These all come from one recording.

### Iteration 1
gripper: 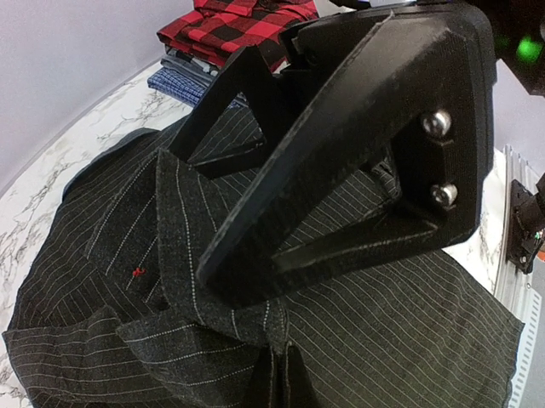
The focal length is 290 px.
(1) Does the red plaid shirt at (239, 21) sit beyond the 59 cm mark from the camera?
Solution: no
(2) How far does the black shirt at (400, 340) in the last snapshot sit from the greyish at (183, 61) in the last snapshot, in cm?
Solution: 50.2 cm

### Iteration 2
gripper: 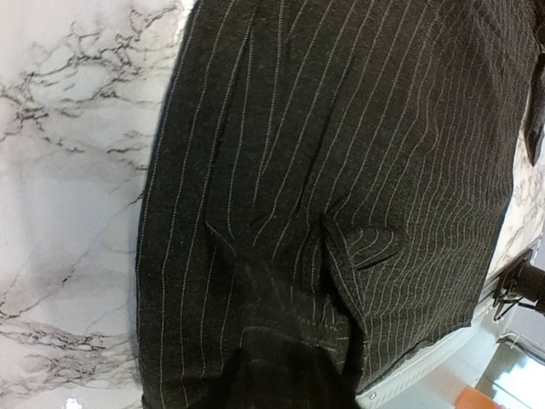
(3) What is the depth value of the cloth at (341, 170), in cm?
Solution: 14.1 cm
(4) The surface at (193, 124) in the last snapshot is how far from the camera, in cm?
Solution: 10.5 cm
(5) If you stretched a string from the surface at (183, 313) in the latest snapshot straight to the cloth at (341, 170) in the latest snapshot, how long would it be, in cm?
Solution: 10.1 cm
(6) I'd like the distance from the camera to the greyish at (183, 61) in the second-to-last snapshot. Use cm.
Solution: 40.5 cm
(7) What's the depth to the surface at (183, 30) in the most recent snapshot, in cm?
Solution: 9.5 cm
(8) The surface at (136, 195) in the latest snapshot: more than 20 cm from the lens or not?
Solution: no
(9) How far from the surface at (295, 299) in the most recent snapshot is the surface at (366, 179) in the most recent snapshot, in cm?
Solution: 7.4 cm
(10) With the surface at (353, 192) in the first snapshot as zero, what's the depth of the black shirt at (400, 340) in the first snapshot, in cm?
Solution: -8.3 cm
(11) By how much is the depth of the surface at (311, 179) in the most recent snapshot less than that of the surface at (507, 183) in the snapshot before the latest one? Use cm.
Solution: 31.1 cm
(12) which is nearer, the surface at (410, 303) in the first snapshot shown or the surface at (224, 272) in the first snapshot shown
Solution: the surface at (224, 272) in the first snapshot shown
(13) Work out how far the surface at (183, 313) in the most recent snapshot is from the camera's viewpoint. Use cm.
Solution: 11.9 cm
